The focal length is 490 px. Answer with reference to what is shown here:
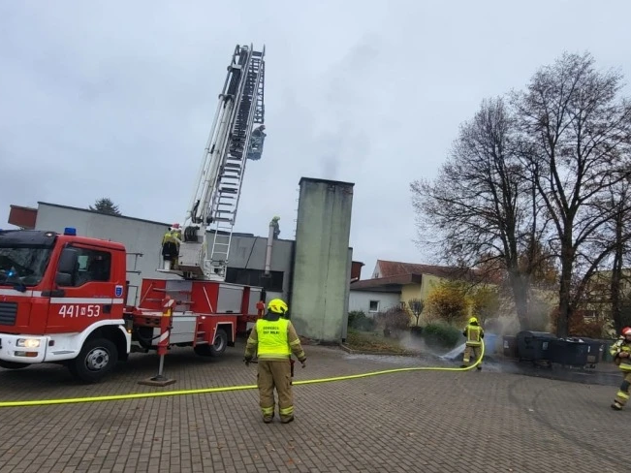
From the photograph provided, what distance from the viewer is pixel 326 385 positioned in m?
9.79

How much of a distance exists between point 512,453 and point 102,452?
4.58 metres

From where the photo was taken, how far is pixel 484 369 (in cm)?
1492

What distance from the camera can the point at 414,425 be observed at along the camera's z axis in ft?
22.5

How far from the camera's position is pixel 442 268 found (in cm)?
2242

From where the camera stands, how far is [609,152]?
18.7 meters

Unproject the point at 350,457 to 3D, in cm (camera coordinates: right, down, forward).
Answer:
(37, 235, 520)

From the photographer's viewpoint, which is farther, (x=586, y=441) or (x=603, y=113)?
(x=603, y=113)

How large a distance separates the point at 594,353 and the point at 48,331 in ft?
58.1

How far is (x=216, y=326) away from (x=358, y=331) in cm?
1562

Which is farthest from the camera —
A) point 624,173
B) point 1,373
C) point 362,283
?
point 362,283

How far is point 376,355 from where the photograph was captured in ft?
54.8

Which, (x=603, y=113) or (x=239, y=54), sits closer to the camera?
(x=239, y=54)

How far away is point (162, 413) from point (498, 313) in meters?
22.8

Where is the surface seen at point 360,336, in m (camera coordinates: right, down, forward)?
(1.95, 4.34, 21.21)

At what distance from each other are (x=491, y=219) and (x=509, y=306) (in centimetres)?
511

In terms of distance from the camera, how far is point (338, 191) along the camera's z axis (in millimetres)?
19415

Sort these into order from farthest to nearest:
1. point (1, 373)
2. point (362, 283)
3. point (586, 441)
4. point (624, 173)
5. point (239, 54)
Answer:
point (362, 283) → point (624, 173) → point (239, 54) → point (1, 373) → point (586, 441)

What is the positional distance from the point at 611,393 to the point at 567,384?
1330 mm

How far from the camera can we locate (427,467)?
199 inches

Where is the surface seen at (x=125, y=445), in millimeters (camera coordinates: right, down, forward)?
(-2010, 2219, 5323)

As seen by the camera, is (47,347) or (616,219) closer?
(47,347)

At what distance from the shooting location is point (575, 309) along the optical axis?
20377 mm
